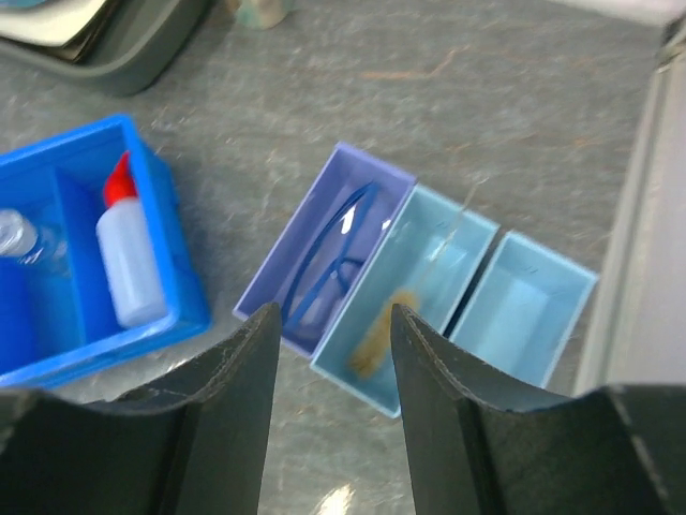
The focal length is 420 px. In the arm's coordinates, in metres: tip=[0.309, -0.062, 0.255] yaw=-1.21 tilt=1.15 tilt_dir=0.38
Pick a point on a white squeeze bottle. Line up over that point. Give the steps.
White squeeze bottle: pixel (127, 252)
Going straight down, the gripper lands at: (350, 354)
Error right in the picture ≈ -0.192 m
Error up in the picture ≈ 0.086 m
Picture right, in the arm's axes = (cos(yaw), sin(yaw)) = (cos(-1.21), sin(-1.21)) = (0.353, -0.936)
Picture up, in the arm's axes = (-sin(yaw), cos(yaw)) = (0.936, 0.353)
Move = error right × picture right + error up × picture up = -0.192 × (0.353, -0.936) + 0.086 × (0.936, 0.353) = (0.013, 0.210) m
Goal = tip + move = (0.309, -0.062) + (0.013, 0.210) = (0.322, 0.148) m
Distance to move = √(0.013² + 0.210²) = 0.210 m
Lined up before moving (within 0.02 m)? 0.210 ≥ 0.02, so no
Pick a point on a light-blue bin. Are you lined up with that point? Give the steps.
Light-blue bin: pixel (422, 225)
Going straight down, the gripper lands at: (350, 354)
Error right in the picture ≈ 0.070 m
Error up in the picture ≈ 0.120 m
Picture right, in the arm's axes = (cos(yaw), sin(yaw)) = (cos(-1.21), sin(-1.21)) = (0.353, -0.936)
Picture up, in the arm's axes = (-sin(yaw), cos(yaw)) = (0.936, 0.353)
Move = error right × picture right + error up × picture up = 0.070 × (0.353, -0.936) + 0.120 × (0.936, 0.353) = (0.137, -0.023) m
Goal = tip + move = (0.309, -0.062) + (0.137, -0.023) = (0.446, -0.085) m
Distance to move = √(0.137² + (-0.023)²) = 0.139 m
Lined up (within 0.02 m)? 0.139 ≥ 0.02, so no
